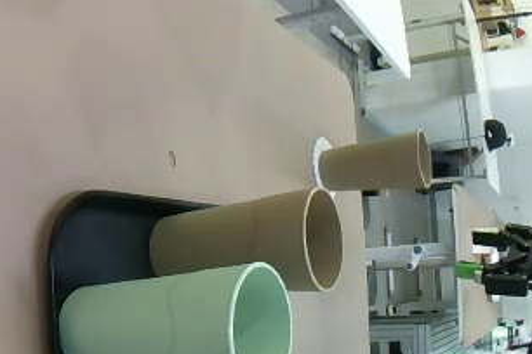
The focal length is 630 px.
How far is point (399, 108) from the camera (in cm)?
404.4
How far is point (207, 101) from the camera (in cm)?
67.0
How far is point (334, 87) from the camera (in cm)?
101.7
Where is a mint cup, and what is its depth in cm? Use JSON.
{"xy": [209, 330], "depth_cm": 37.8}
